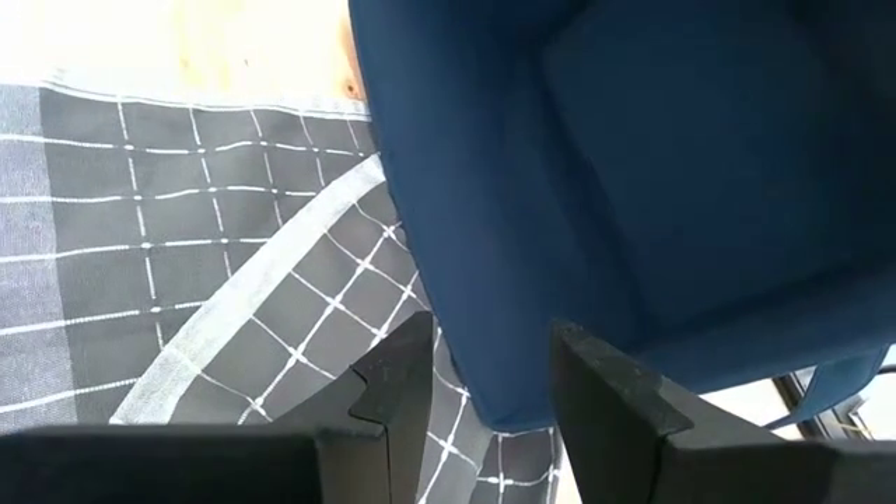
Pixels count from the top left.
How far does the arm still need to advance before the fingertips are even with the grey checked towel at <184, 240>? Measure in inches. 5.1in
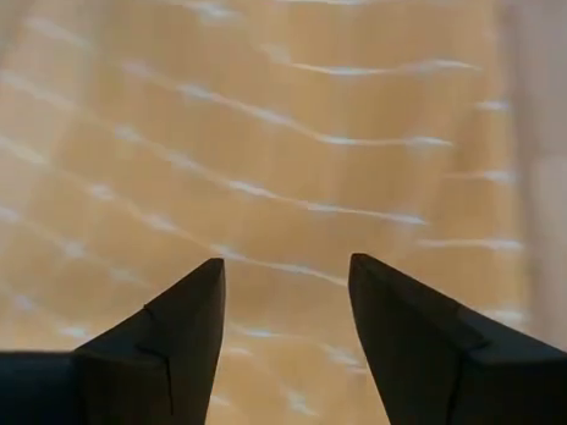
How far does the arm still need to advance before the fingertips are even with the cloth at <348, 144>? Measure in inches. 3.6in
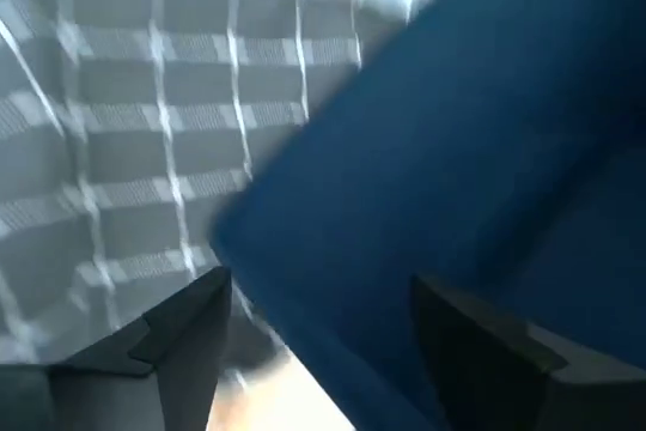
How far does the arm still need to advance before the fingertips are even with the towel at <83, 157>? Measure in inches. 2.9in
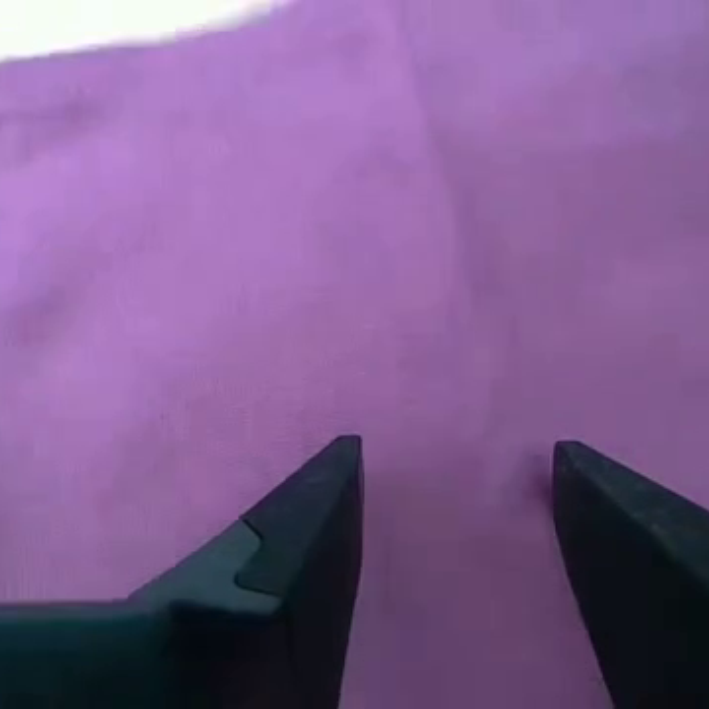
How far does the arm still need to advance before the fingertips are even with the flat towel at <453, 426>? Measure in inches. 0.5in
